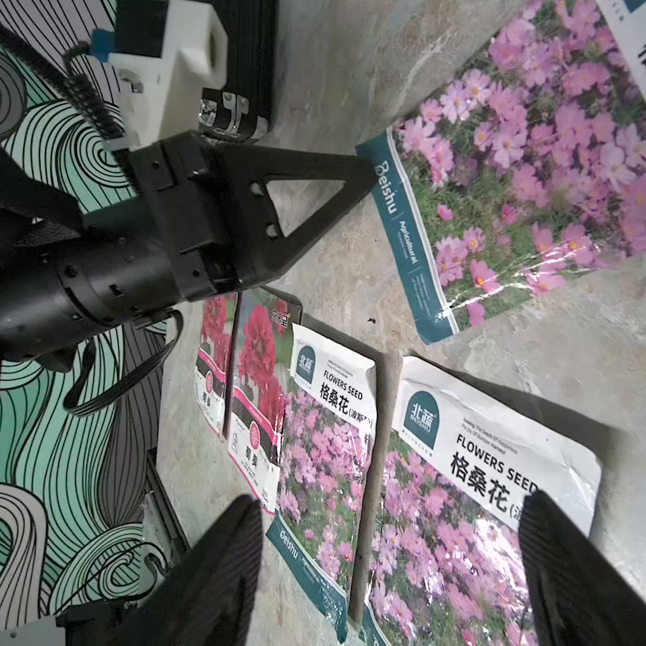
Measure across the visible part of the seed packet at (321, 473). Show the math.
Physical span ≈ 17.1 cm
Opposite edges: (307, 594), (338, 343)
Span in the image = √((338 - 307)² + (594 - 343)²) = 253 px
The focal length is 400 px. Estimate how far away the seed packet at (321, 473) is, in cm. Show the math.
Distance = focal length × physical span / span in the image = 400 × 17.1 / 253 = 27.0 cm
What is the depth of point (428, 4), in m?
0.228
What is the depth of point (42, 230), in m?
0.183
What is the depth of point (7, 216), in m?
0.171
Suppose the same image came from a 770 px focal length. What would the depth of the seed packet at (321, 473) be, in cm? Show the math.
Distance = focal length × physical span / span in the image = 770 × 17.1 / 253 = 52.0 cm
